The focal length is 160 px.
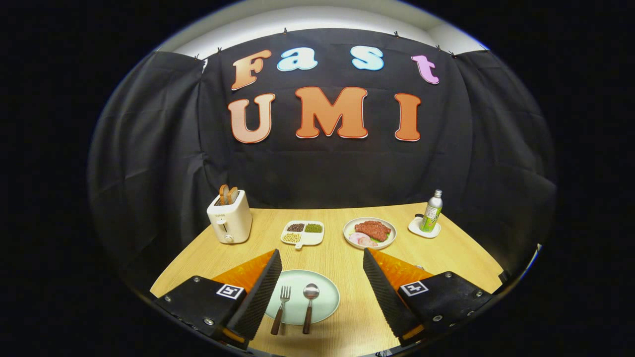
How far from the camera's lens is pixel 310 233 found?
0.589 m

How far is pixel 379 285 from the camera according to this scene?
0.283ft

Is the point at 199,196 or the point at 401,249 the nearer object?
the point at 401,249

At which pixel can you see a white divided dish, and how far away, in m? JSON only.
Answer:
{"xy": [303, 234], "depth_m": 0.582}

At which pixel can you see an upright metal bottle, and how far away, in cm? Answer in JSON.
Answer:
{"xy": [431, 211], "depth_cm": 49.1}

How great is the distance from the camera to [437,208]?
0.476 meters

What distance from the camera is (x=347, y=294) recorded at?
0.313 meters

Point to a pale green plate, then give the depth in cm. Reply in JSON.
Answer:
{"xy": [325, 297], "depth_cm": 30.3}

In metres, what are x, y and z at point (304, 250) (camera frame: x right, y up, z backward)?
(-0.057, -0.253, -0.511)

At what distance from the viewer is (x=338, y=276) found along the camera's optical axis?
382 mm

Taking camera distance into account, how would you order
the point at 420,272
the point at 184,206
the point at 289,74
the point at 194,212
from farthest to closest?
1. the point at 194,212
2. the point at 184,206
3. the point at 289,74
4. the point at 420,272

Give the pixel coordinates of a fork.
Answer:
[281, 307]

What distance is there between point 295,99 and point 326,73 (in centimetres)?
24.6

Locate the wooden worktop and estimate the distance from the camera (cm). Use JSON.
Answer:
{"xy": [446, 253], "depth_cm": 38.9}

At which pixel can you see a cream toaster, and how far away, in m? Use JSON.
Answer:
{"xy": [229, 218], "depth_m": 0.474}

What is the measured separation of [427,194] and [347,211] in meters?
0.572

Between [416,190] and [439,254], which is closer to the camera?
[439,254]

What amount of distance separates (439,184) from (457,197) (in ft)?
0.726

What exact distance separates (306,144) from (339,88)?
1.279ft

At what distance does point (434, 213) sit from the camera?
0.484 meters

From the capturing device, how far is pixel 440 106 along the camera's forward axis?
0.693m

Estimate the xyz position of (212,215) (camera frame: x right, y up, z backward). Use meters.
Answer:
(-0.371, -0.119, -0.451)

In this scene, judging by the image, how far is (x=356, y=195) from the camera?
89.3cm
